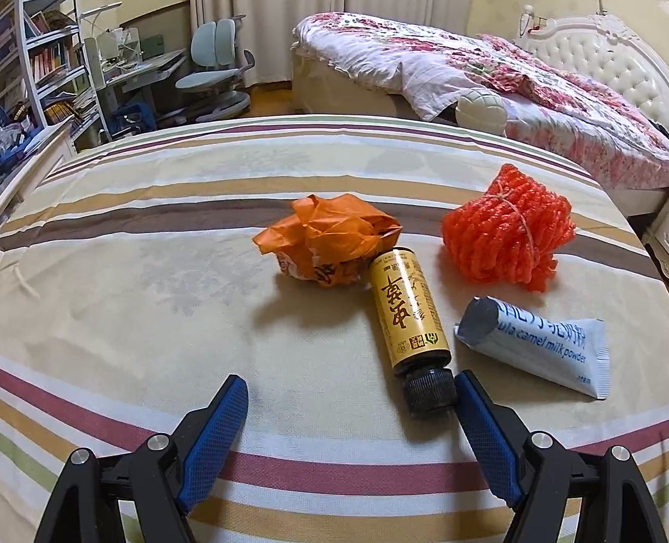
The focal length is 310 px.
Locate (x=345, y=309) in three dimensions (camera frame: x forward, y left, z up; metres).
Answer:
(0.141, -0.005, -0.017)

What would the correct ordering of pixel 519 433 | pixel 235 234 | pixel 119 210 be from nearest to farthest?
pixel 519 433
pixel 235 234
pixel 119 210

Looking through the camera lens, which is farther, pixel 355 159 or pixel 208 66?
pixel 208 66

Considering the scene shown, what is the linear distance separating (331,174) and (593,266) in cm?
20.4

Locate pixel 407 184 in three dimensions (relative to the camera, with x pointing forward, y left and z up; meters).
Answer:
(0.211, -0.051, 0.063)

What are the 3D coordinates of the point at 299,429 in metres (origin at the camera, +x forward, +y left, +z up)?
(0.105, 0.014, -0.059)

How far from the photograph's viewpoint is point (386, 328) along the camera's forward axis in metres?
0.119

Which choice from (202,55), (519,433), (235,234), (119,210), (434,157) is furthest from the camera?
(202,55)

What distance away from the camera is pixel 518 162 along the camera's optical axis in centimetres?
25.3

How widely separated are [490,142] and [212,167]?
27.4cm

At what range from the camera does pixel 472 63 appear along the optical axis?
515 mm

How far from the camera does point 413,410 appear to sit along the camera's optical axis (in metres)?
0.101

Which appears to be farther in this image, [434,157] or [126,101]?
[126,101]

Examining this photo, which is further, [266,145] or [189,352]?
[266,145]

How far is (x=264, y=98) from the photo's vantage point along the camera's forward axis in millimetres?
2199

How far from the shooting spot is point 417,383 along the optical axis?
0.338 feet

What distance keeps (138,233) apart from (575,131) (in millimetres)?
852

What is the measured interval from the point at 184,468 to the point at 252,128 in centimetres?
30.4

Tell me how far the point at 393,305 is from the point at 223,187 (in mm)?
160

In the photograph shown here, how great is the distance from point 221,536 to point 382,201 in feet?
0.653

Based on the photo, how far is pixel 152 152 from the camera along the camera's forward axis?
0.270 meters

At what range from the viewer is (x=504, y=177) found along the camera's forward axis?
5.18 inches

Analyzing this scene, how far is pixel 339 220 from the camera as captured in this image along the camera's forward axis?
0.406 ft
